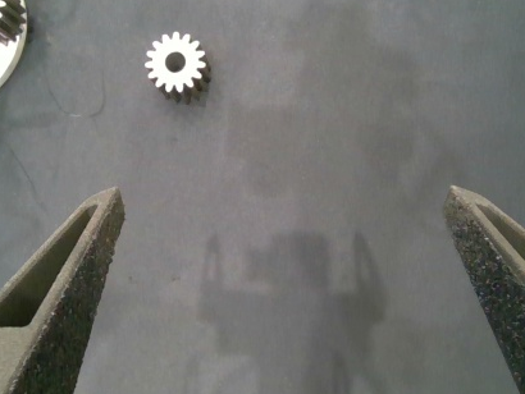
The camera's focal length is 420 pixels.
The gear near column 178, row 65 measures 1.7in across.
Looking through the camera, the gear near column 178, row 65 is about 11.6in away.
